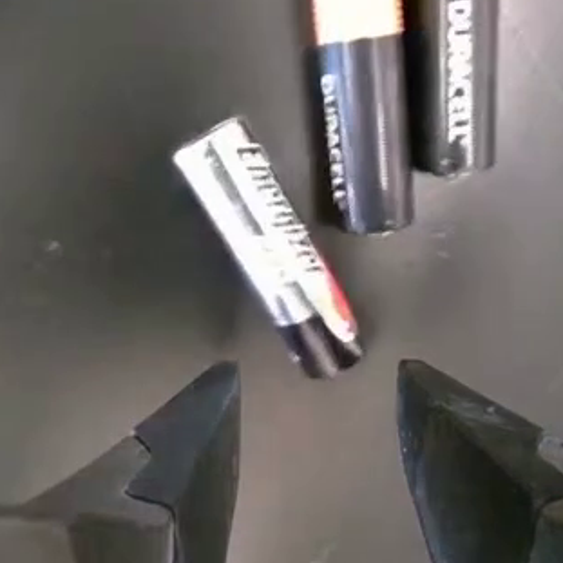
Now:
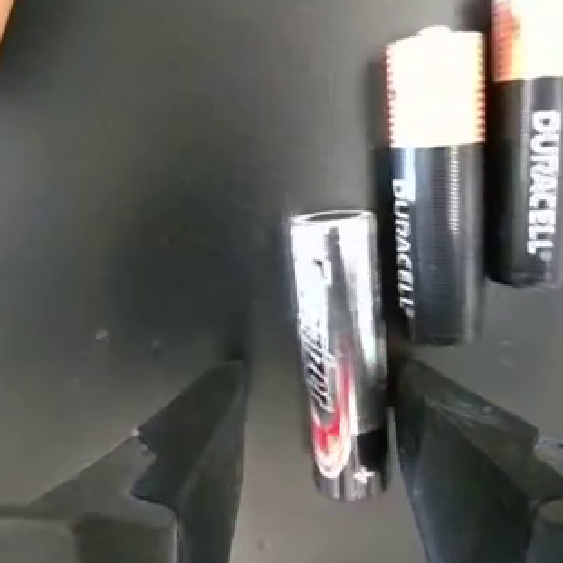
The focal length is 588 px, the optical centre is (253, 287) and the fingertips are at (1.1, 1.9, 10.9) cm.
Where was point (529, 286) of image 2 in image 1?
[453, 173]
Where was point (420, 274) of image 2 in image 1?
[350, 164]
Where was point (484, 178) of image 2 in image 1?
[405, 71]
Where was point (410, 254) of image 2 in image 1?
[339, 146]
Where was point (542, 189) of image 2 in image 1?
[459, 77]
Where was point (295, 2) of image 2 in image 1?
out of view
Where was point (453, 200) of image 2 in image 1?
[376, 89]
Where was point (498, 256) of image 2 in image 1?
[423, 146]
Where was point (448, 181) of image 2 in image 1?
[370, 72]
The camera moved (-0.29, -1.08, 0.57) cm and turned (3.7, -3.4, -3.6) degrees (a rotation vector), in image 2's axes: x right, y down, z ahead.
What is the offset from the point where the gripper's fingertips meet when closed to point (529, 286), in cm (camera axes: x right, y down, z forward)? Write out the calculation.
Match in image 1: (453, 173)
Lens distortion: small
Without the rotation = (453, 173) rotated by (-3.7, 3.4, 3.6) degrees = (496, 224)
Parallax in y = 224 - 286 = -62 px
Pixels from centre = 224 - 287 = -63 px
Depth = (focal length * move down - pixels from centre * move ahead) / parallax = (588 * (-1.08) - (-63) * 0.57) / (-62) = (-635.04 - (-35.91)) / (-62) = -599.13 / (-62) = 9.7 cm
Right of the camera = (x - centre x) * depth / focal length = (529 - 253) * 9.7 / 588 = 4.6 cm
Down from the camera = (y - centre y) * depth / focal length = (286 - 287) * 9.7 / 588 = 0.0 cm
From the fingertips = (right, down, depth) - fingertips = (4.6, 0.0, 9.7) - (1.1, 1.9, 10.9) = (3.5, -1.9, -1.2) cm
Would the fingertips close on that exact spot? no
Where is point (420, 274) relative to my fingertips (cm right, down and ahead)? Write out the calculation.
Match in image 1: (350, 164)
Lens distortion: small
Without the rotation = (350, 164) rotated by (-3.7, 3.4, 3.6) degrees = (391, 209)
Parallax in y = 209 - 274 = -65 px
Pixels from centre = 209 - 287 = -78 px
Depth = (focal length * move down - pixels from centre * move ahead) / parallax = (588 * (-1.08) - (-78) * 0.57) / (-65) = (-635.04 - (-44.46)) / (-65) = -590.58 / (-65) = 9.1 cm
Right of the camera = (x - centre x) * depth / focal length = (420 - 253) * 9.1 / 588 = 2.6 cm
Down from the camera = (y - centre y) * depth / focal length = (274 - 287) * 9.1 / 588 = -0.2 cm
From the fingertips = (right, down, depth) - fingertips = (2.6, -0.2, 9.1) - (1.1, 1.9, 10.9) = (1.5, -2.1, -1.8) cm
Would the fingertips close on that exact spot? no
